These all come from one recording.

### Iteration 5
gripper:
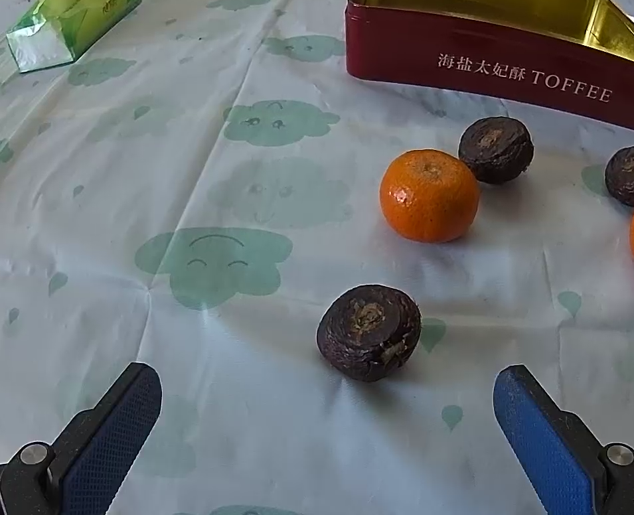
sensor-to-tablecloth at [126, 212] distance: 19.3 centimetres
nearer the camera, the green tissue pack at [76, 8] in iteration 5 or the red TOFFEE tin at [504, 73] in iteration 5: the red TOFFEE tin

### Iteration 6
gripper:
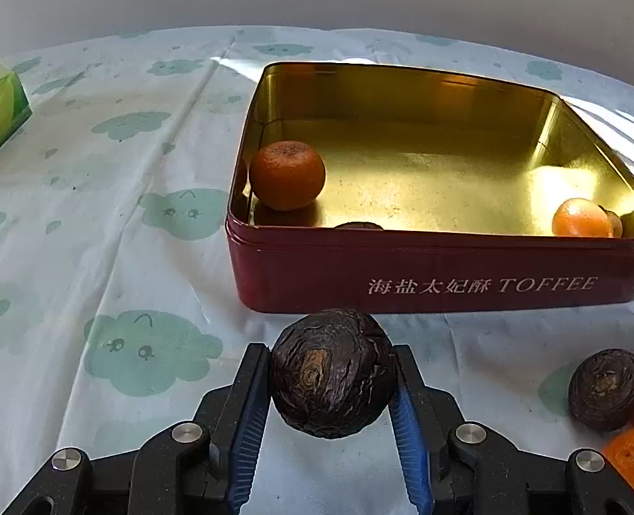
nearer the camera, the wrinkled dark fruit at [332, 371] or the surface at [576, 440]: the wrinkled dark fruit at [332, 371]
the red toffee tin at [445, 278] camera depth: 16.9 centimetres
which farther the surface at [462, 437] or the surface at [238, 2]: the surface at [238, 2]
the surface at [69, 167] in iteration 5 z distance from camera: 22.0 centimetres
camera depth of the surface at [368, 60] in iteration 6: 40.5 centimetres
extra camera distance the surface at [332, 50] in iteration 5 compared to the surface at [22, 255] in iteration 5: 8.7 centimetres
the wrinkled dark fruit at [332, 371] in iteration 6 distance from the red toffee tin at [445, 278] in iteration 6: 8.6 centimetres
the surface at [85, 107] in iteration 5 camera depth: 25.7 centimetres
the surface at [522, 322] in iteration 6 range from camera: 18.5 centimetres
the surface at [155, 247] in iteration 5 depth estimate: 18.0 centimetres
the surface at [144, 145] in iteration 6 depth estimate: 28.0 centimetres
